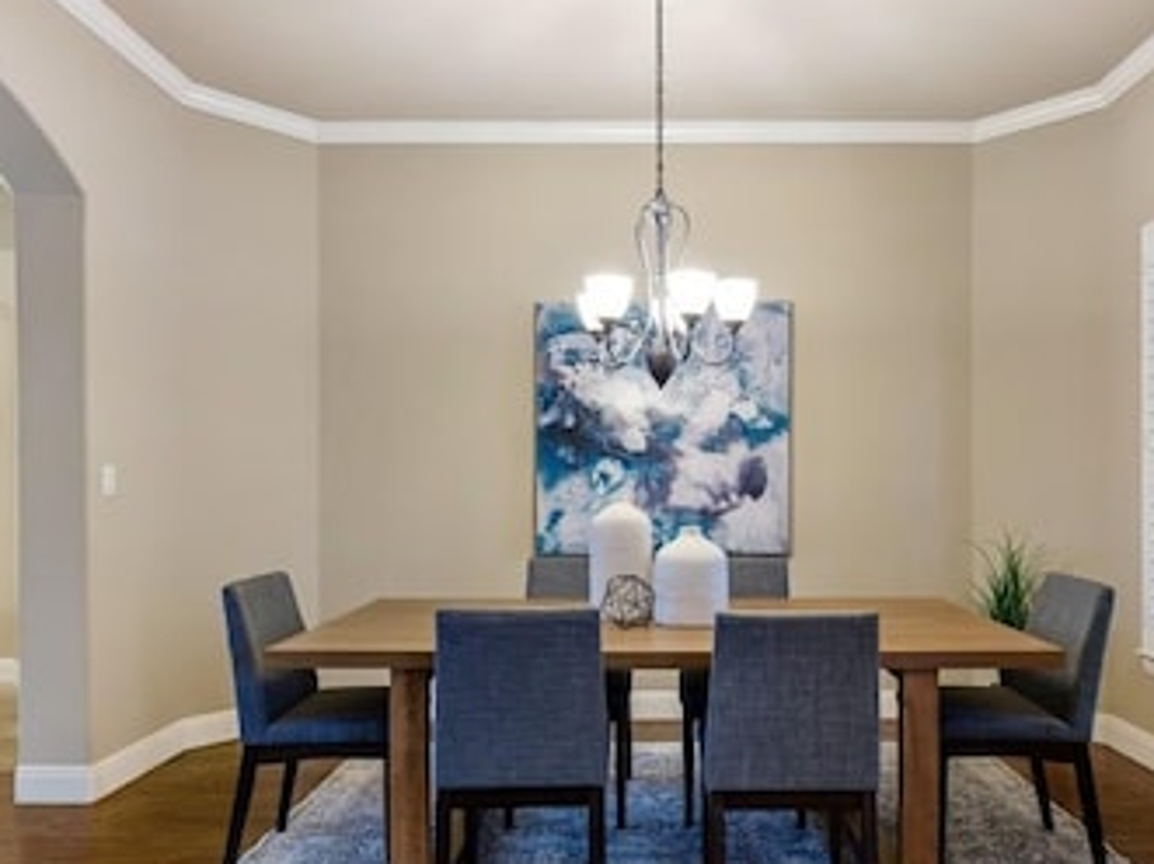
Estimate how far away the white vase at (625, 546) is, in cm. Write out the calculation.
Edges: (597, 510), (600, 606)
Physical size ≈ 29.1 cm
Size in the image = √((600 − 597)² + (606 − 510)²) = 96 px
Focal length ≈ 1070 px
Depth = focal length × physical size / size in the image = 1070 × 29.1 / 96 = 324.3 cm
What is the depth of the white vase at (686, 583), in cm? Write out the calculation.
Edges: (691, 526), (691, 627)
Physical size ≈ 29.6 cm
Size in the image = 627 − 526 = 101 px
Depth = focal length × physical size / size in the image = 1070 × 29.6 / 101 = 313.6 cm
